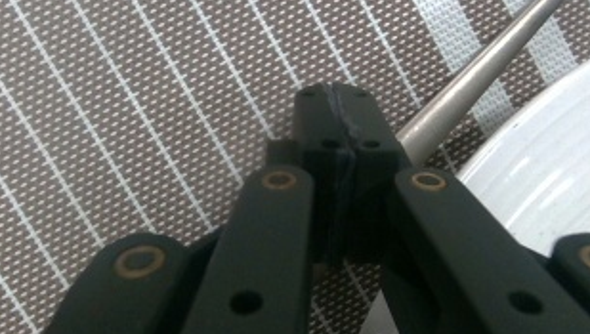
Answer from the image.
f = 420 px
Give the depth of the spot at 468,243 relative to the camera. Answer: 0.064 m.
Give the depth of the spot at 134,111 relative to the camera. Answer: 0.133 m.
Give the depth of the spot at 107,44 relative to the camera. Answer: 0.130 m.
Give the depth of the spot at 182,220 relative to the camera. Answer: 0.138 m.
Give the depth of the spot at 512,67 relative to the camera. Answer: 0.138 m.
Give the depth of the spot at 289,107 relative to the camera. Answer: 0.138 m.
Check whether the distance from the camera to the spot at 512,8 exceeds 0.1 m. True or false? Answer: True.
Compute the norm of the vector from the spot at 107,44 to the spot at 468,243. Answer: 0.120 m.
